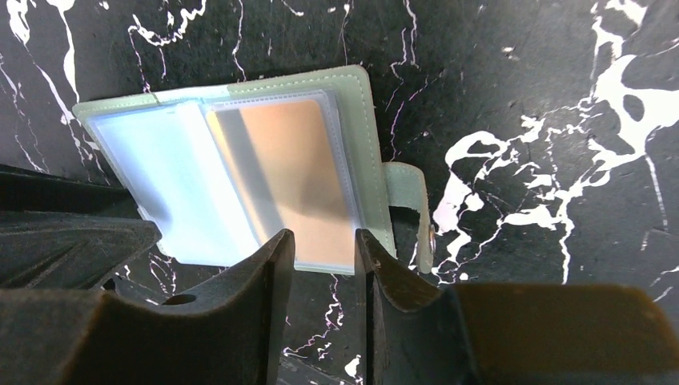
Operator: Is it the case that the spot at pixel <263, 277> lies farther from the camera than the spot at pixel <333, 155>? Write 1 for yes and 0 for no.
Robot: 0
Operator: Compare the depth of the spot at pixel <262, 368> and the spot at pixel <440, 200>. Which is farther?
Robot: The spot at pixel <440, 200>.
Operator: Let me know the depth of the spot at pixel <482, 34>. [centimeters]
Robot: 10.9cm.
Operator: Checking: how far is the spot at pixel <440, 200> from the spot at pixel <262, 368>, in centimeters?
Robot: 9.4cm.
